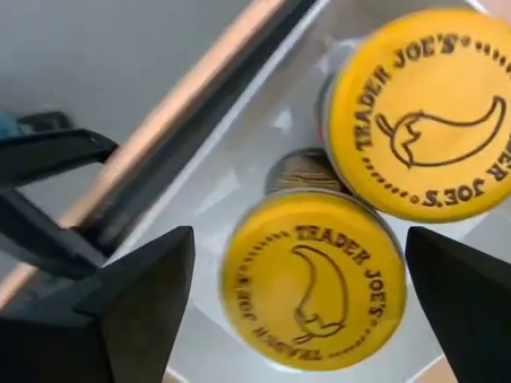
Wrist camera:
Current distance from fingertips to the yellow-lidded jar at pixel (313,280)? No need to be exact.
around 2 centimetres
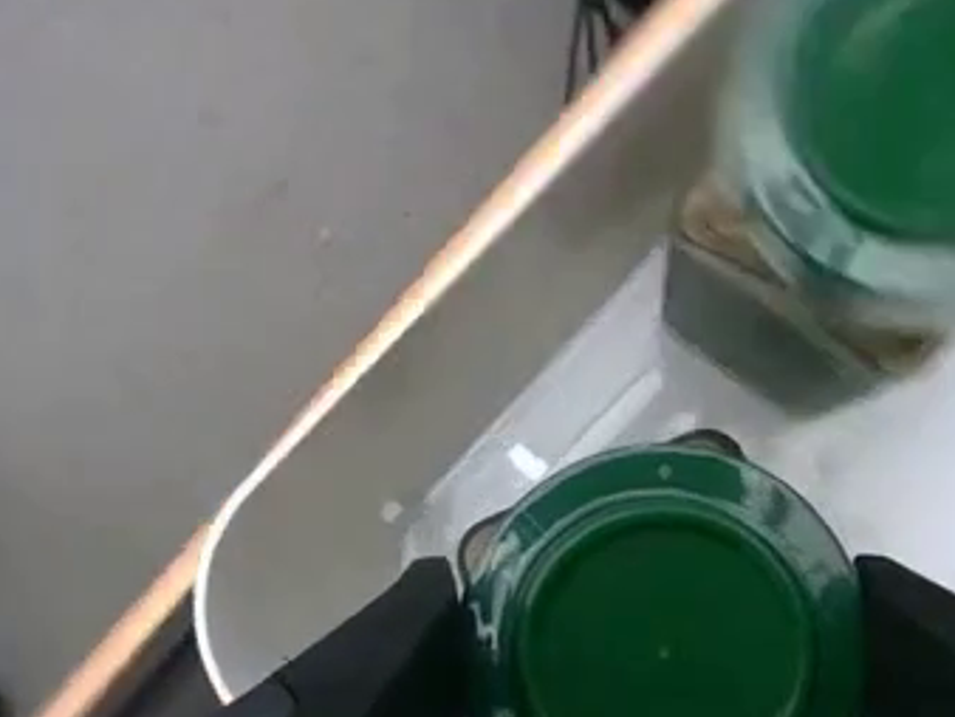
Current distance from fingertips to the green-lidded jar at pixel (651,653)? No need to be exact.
around 2 centimetres
